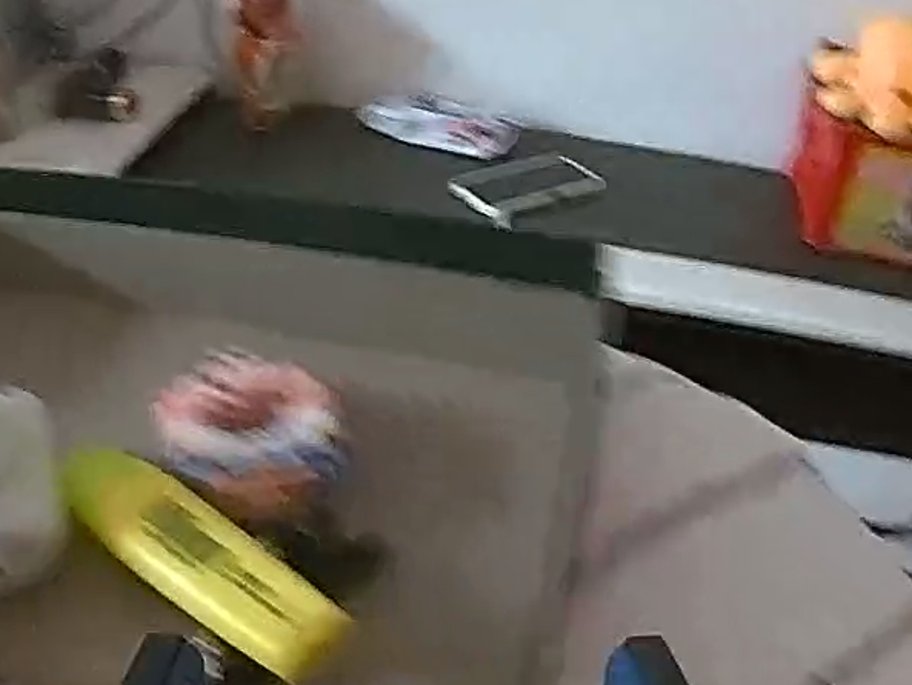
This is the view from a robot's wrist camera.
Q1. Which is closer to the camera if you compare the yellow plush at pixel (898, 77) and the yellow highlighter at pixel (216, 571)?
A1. the yellow highlighter

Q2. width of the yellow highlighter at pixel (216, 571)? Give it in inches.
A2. about 1.0 inches

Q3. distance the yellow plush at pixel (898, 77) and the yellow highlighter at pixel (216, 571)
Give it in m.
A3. about 0.968 metres

